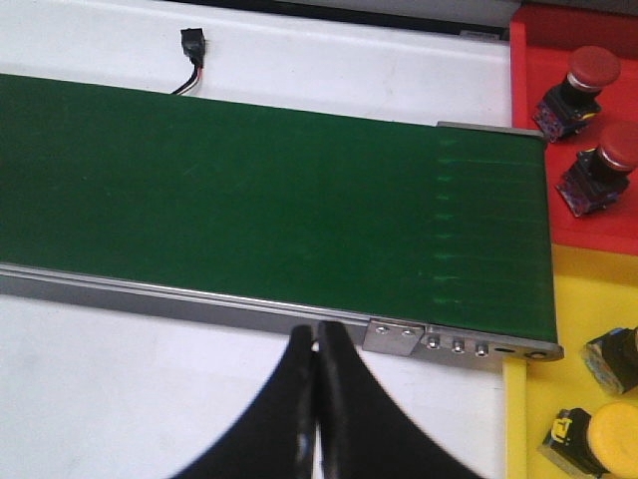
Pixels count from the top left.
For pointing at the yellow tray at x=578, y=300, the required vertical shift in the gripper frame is down.
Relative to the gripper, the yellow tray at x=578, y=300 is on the right.
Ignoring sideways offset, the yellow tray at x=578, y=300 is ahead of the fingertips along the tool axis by 0.228m.
